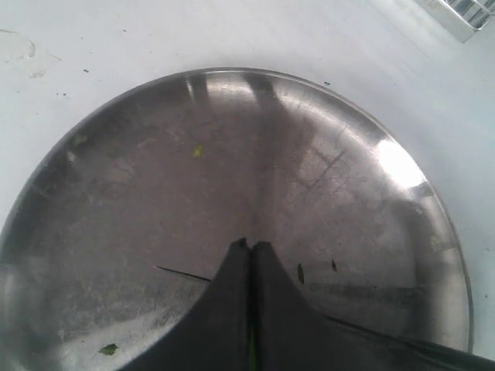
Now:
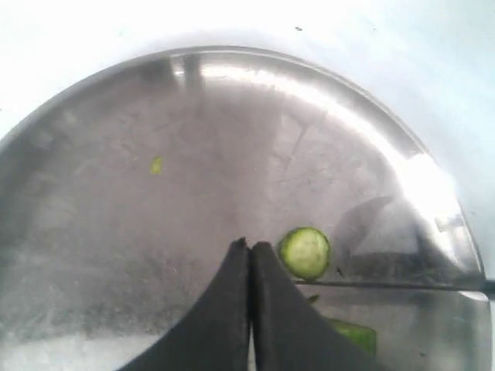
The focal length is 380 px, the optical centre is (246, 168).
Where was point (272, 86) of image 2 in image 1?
[298, 106]
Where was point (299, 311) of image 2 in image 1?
on the gripper
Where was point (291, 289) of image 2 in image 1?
on the gripper
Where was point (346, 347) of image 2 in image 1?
on the gripper
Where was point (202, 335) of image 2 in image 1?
on the gripper
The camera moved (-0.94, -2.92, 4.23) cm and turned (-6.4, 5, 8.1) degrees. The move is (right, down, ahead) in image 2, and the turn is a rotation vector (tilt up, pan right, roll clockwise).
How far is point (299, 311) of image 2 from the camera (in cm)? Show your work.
Same point in image 1: it moves with the camera, so can't triangulate
Depth ≈ 7.8 cm
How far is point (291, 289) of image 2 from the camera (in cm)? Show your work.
Same point in image 1: it moves with the camera, so can't triangulate
Depth ≈ 8.8 cm
